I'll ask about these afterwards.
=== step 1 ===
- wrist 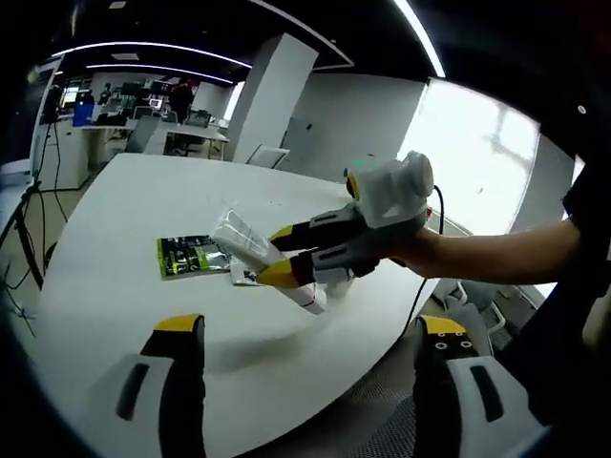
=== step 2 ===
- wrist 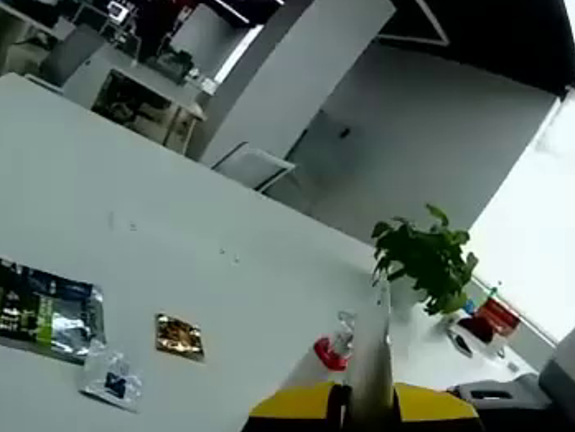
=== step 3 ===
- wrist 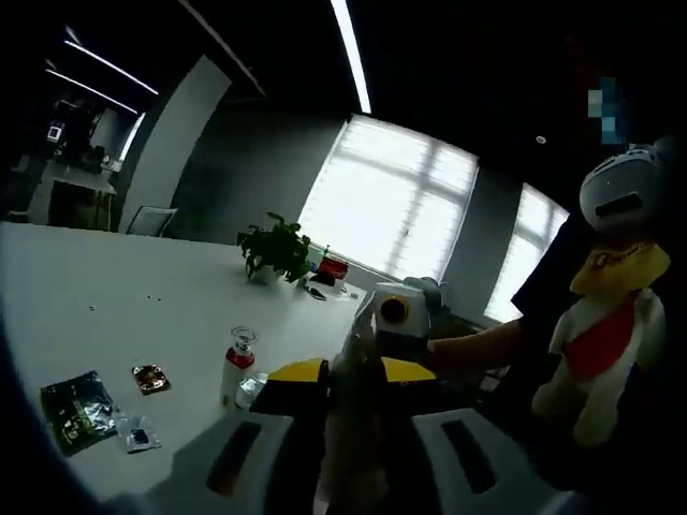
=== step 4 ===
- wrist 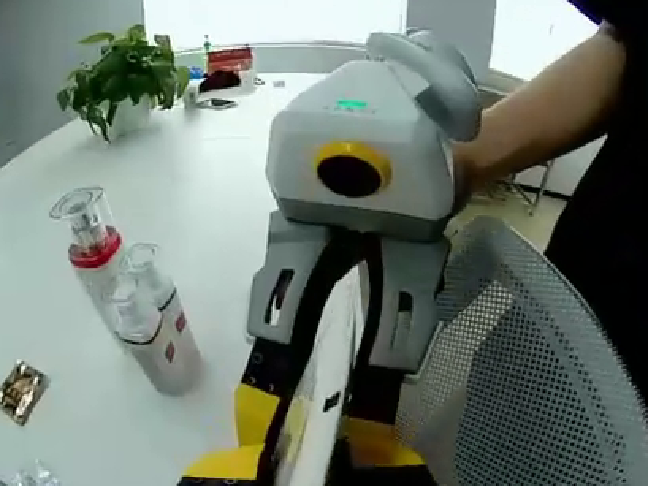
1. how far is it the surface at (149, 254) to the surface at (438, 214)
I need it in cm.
19 cm.
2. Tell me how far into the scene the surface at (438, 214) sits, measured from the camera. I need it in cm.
13 cm.
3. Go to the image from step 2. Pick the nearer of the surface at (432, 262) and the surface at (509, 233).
The surface at (432, 262).
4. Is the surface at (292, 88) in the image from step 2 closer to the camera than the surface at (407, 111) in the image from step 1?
No.
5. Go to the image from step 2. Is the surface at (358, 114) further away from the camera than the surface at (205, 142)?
Yes.
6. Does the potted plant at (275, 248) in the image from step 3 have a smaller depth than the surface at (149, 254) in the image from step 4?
No.
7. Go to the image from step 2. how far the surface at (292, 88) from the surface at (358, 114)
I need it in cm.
105 cm.
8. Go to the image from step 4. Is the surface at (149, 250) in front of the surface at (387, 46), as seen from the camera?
No.
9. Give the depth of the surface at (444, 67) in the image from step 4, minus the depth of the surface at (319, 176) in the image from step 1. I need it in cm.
-327 cm.
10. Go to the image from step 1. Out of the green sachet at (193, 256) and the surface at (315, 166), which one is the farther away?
The surface at (315, 166).
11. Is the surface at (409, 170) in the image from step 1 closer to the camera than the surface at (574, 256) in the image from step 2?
Yes.
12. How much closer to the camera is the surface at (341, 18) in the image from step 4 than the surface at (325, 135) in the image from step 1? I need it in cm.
131 cm.
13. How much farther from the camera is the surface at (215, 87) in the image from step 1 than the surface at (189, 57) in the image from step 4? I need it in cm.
250 cm.
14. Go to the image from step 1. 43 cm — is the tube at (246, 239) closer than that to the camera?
Yes.
